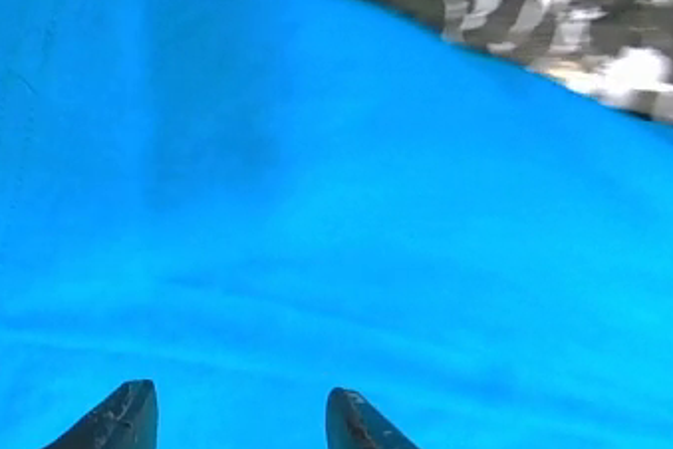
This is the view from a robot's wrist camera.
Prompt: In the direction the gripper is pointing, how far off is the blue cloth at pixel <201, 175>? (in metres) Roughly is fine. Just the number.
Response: 0.07

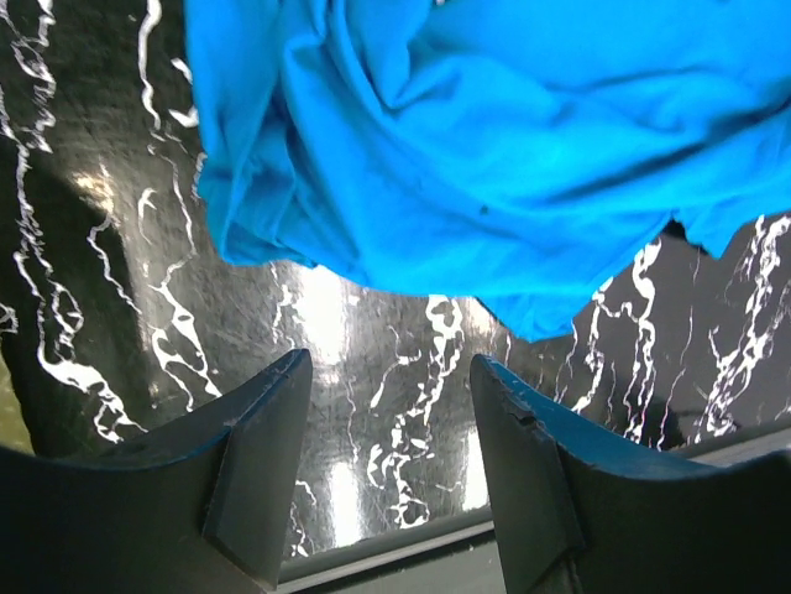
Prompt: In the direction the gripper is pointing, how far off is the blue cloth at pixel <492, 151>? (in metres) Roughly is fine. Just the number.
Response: 0.14

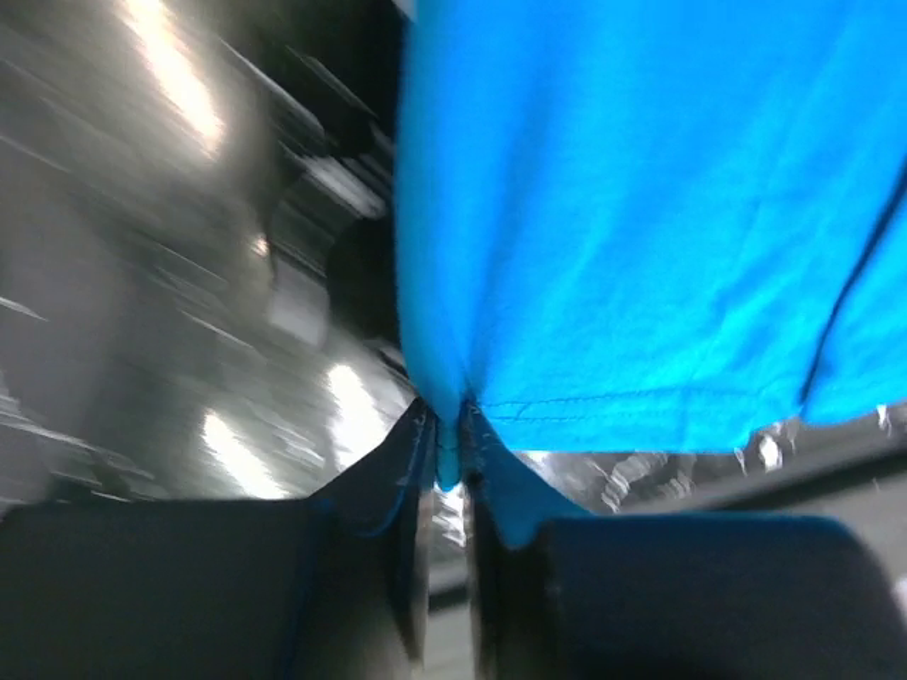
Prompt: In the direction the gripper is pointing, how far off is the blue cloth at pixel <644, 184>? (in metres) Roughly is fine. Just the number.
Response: 0.02

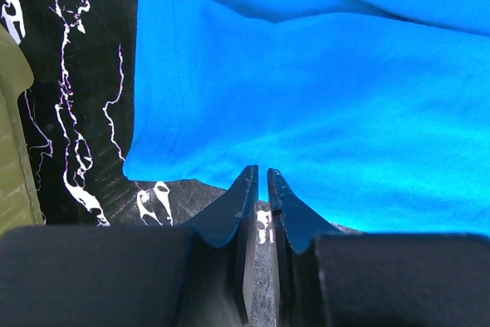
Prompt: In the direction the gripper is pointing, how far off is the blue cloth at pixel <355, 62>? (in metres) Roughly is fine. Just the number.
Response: 0.02

